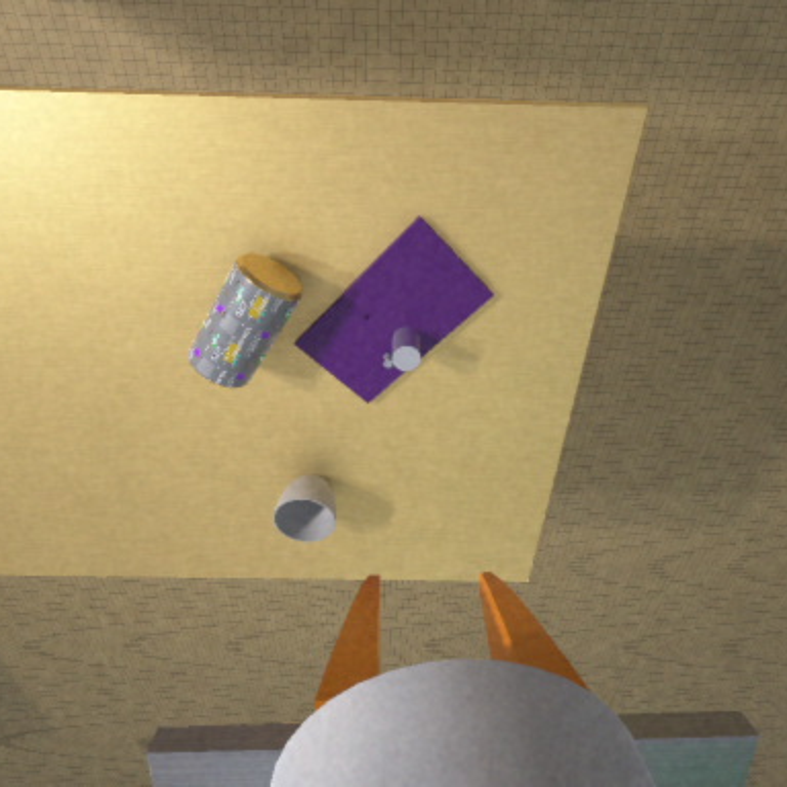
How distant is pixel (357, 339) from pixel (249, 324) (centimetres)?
12 centimetres

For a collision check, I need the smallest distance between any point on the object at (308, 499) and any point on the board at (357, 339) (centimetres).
13 centimetres

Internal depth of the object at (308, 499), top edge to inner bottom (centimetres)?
5 centimetres

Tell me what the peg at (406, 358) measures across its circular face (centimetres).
3 centimetres

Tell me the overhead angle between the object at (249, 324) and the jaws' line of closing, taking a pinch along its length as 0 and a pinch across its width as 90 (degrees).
55 deg

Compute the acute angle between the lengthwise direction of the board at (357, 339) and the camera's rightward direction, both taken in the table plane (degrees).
45 deg

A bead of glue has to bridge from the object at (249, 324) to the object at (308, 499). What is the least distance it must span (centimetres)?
15 centimetres

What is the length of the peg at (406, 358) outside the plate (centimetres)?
4 centimetres

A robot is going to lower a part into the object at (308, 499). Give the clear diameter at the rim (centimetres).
7 centimetres

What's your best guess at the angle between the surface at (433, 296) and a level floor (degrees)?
0 deg

